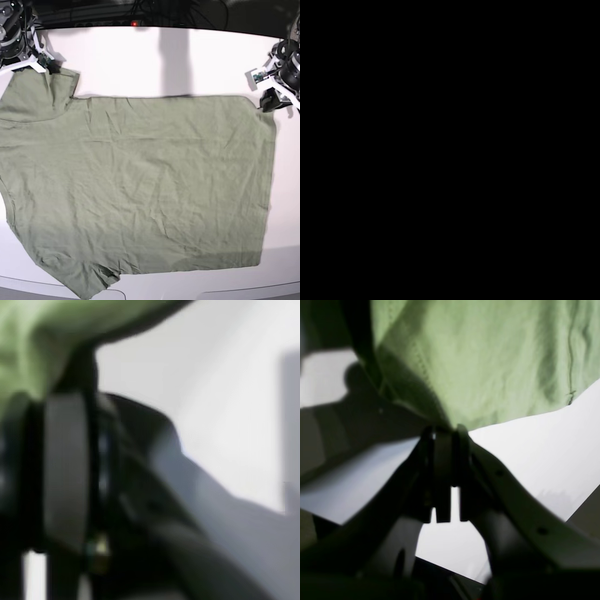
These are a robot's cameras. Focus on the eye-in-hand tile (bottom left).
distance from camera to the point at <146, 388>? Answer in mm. 118 millimetres, roughly.
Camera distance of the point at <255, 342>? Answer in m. It's 0.11 metres away.
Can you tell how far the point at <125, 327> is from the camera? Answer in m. Approximately 0.12 metres.
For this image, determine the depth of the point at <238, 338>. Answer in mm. The camera is 107 millimetres from the point at <238, 338>.
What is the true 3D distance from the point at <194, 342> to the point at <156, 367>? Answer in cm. Just about 1 centimetre.
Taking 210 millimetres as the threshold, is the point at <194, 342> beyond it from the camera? no
